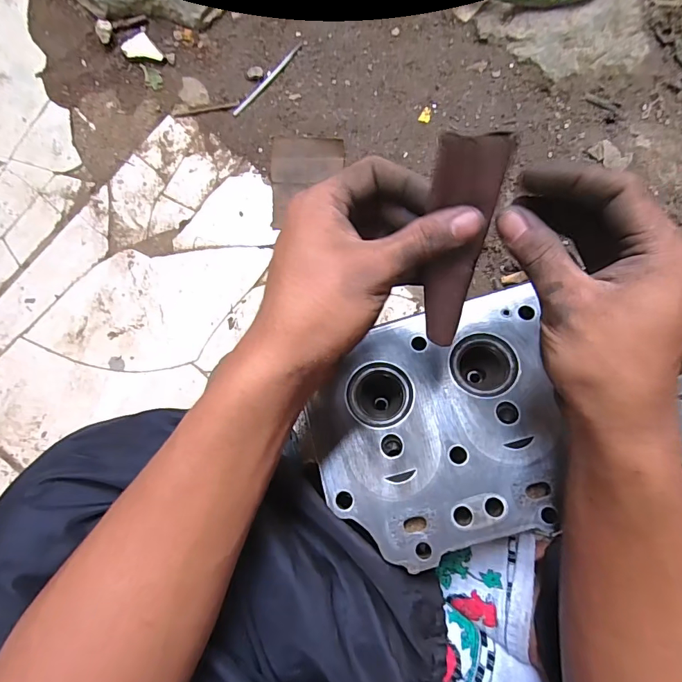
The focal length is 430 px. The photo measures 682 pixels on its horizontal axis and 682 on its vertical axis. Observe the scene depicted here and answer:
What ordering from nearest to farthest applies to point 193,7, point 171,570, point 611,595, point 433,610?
point 171,570 < point 611,595 < point 433,610 < point 193,7

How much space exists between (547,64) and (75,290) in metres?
0.544

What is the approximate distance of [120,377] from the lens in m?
0.452

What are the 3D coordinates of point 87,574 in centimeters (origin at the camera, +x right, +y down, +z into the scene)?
(-11.8, 10.9, 20.1)

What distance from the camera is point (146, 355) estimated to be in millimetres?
454

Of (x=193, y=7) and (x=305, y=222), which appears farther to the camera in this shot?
(x=193, y=7)

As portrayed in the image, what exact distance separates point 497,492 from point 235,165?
40.2 cm

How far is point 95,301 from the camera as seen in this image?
0.453 m

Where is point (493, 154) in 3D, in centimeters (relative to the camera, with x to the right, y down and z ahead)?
(7.3, -8.9, 20.7)

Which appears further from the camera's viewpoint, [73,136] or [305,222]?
[73,136]

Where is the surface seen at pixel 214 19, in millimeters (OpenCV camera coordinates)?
(-134, -341, 459)

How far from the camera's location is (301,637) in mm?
276

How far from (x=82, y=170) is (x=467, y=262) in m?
0.429

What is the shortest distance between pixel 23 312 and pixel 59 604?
35.6 centimetres

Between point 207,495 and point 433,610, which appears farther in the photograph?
point 433,610

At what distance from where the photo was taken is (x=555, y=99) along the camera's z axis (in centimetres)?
45.7

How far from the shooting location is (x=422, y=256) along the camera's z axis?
0.714ft

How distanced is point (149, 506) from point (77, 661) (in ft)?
0.226

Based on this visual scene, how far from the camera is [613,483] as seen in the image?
216 millimetres

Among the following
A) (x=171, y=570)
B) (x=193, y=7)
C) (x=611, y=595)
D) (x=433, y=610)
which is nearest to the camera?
(x=171, y=570)

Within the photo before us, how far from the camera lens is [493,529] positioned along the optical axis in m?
0.291

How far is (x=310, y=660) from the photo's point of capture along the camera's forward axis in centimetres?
27.9

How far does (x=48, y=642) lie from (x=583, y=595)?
0.905ft
